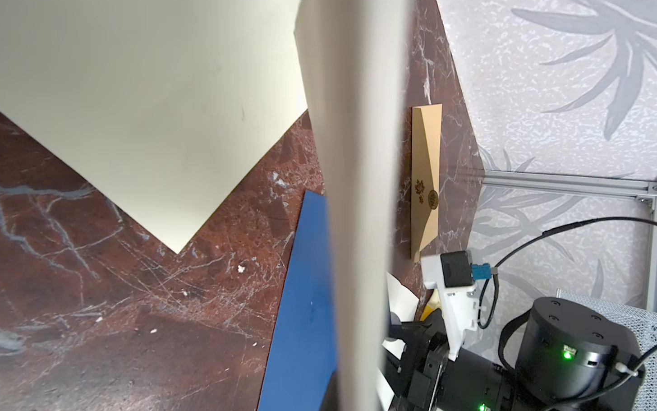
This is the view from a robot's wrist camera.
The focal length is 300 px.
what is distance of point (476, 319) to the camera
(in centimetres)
27.8
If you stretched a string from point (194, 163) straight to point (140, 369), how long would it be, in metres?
0.122
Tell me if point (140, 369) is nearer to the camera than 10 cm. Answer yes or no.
no
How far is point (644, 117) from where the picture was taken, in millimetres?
508
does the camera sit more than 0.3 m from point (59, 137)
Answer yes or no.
no
